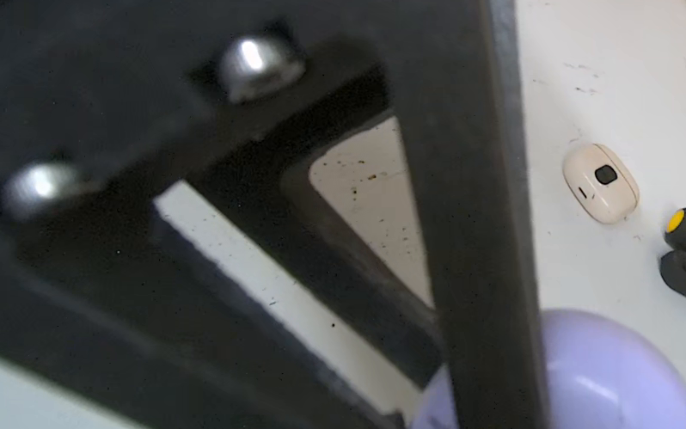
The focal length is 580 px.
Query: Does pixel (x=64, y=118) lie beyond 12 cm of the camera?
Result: no
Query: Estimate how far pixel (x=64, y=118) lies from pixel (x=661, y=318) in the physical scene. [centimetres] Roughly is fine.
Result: approximately 36 cm
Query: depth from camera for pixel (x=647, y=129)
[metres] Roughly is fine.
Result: approximately 0.43 m
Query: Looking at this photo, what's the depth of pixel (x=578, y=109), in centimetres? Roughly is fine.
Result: approximately 42 cm
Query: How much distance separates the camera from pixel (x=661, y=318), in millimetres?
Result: approximately 336 mm
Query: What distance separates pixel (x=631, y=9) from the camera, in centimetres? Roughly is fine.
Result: approximately 52 cm
